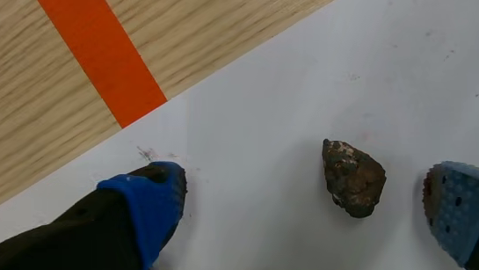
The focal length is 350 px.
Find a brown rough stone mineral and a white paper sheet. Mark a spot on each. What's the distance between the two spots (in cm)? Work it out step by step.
Brown rough stone mineral: pixel (352, 178), depth: about 10.4 cm
White paper sheet: pixel (411, 63), depth: about 11.3 cm
Gap in the image plane: about 4.3 cm
Depth gap = 11.3 - 10.4 = 0.9 cm
Distance = sqrt(gap in the image plane^2 + depth gap^2) = sqrt(4.3^2 + 0.9^2) = 4.4 cm
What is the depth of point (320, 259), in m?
0.133
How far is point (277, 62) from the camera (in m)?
0.115
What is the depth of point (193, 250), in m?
0.135
